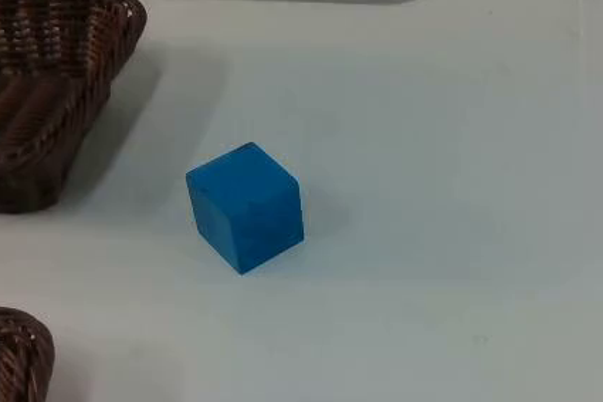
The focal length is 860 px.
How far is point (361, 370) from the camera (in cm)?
47.6
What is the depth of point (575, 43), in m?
0.672
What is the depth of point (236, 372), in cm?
47.7
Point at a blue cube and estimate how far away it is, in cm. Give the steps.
Pixel: (247, 208)
Edges: (222, 156), (273, 257)
Span in pixels = √((273 − 222)² + (257 − 156)²) = 113 px
Physical span ≈ 6.7 cm
Distance = focal length × physical span / span in pixels = 860 × 6.7 / 113 = 51.0 cm
